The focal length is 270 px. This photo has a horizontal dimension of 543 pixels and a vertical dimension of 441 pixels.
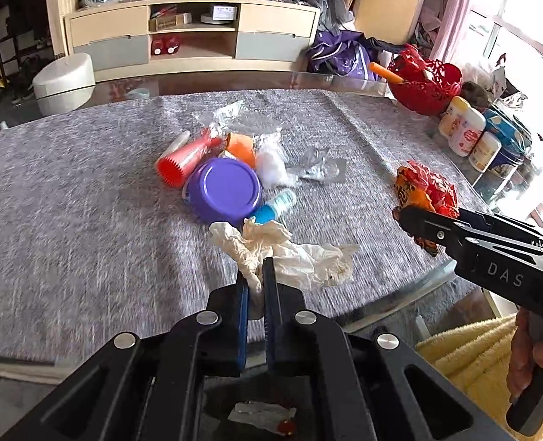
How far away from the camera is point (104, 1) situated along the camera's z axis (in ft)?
2.876

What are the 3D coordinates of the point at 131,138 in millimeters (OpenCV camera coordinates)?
(-192, -110, 315)

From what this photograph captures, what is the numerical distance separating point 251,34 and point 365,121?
120.6cm

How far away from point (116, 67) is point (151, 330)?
155.0 cm

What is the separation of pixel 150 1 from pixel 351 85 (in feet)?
3.992

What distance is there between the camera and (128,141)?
0.312 metres

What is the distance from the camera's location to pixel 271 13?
1.154 meters

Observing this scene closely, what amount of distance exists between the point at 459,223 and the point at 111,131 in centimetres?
41.5

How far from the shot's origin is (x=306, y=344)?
0.073 metres

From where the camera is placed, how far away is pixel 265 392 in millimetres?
460

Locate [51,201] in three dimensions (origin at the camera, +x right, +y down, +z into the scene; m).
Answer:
(-0.257, -0.017, 0.231)

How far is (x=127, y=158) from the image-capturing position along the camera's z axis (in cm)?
29.2

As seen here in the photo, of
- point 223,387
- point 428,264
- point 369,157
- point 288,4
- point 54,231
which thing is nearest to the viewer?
point 54,231

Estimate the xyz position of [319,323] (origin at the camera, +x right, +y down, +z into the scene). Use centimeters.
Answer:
(1.5, 3.2, 7.7)

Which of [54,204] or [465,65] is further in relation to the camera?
[465,65]

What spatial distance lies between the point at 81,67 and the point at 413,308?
156.2cm

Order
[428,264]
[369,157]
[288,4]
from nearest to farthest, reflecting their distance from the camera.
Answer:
[428,264] → [369,157] → [288,4]

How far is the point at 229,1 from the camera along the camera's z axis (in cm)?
106.3

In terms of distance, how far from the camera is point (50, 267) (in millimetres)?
188

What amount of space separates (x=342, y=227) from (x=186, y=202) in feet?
0.558

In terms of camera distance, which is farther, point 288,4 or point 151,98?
point 288,4

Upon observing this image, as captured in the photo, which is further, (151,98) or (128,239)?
(151,98)

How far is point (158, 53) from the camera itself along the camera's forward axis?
4.038 feet
